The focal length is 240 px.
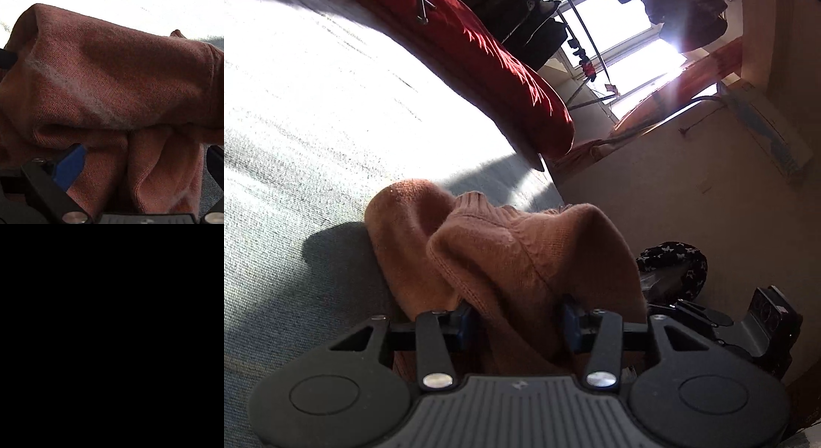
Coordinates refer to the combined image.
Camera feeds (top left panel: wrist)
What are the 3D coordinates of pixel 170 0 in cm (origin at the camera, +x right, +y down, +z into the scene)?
(13.4, -26.4, 51.9)

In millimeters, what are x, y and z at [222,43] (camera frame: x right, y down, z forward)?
(218, -137, 434)

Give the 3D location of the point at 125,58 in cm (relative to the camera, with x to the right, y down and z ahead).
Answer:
(1.0, -3.9, 17.5)

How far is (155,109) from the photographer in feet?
0.584

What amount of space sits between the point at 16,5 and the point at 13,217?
56.1cm

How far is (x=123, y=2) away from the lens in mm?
502

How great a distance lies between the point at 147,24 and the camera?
0.457 meters

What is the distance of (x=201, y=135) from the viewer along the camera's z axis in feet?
0.632

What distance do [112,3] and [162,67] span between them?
38.4 centimetres

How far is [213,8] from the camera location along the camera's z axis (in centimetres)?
50.9

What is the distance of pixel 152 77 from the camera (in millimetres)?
177

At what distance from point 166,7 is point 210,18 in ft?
0.338

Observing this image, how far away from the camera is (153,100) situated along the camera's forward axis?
0.177 m

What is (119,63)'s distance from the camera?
17.6 cm

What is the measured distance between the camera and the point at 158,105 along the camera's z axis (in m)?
0.178
